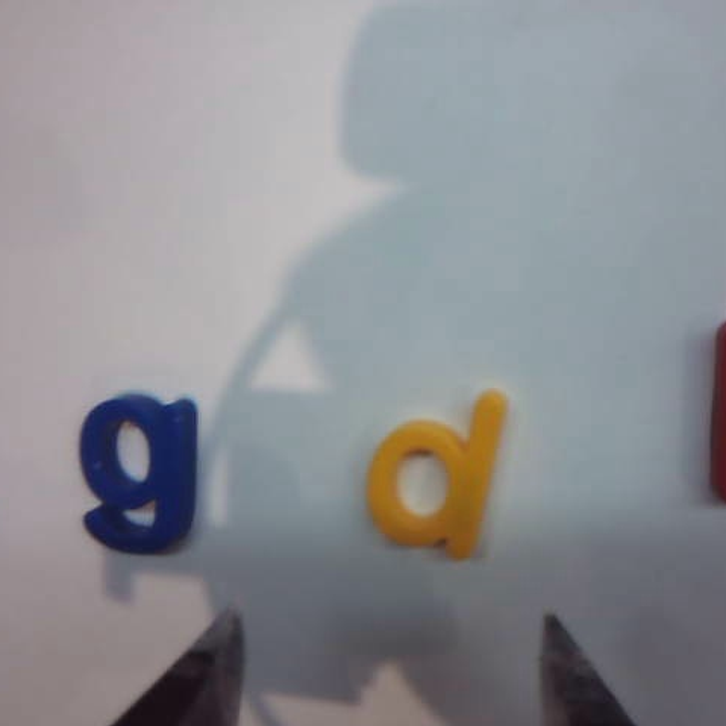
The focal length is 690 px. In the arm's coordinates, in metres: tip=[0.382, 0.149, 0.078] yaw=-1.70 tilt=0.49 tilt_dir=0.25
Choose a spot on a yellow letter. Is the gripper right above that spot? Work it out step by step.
Yellow letter: at (453, 523)
Going straight down, the gripper lands at: (446, 540)
Gap right in the picture ≈ 0.002 m
Gap up in the picture ≈ 0.003 m
Picture right, in the arm's axes = (cos(yaw), sin(yaw)) = (cos(-1.70), sin(-1.70)) = (-0.129, -0.992)
Picture up, in the arm's axes = (-sin(yaw), cos(yaw)) = (0.992, -0.129)
Move = gap right * picture right + gap up * picture up = 0.002 * (-0.129, -0.992) + 0.003 * (0.992, -0.129) = (0.003, -0.002) m
New position = tip + move = (0.382, 0.149) + (0.003, -0.002) = (0.385, 0.147) m
Distance to move = sqrt(0.003^2 + (-0.002)^2) = 0.004 m
Lined up (within 0.02 m)? 0.004 < 0.02, so yes
